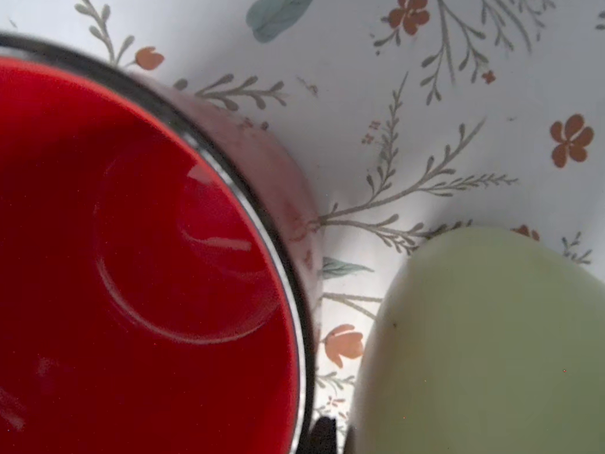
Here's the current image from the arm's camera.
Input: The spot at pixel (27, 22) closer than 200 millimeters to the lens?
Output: yep
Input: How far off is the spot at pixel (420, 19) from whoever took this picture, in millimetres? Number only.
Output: 124
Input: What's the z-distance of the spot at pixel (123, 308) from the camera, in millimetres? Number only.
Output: 142
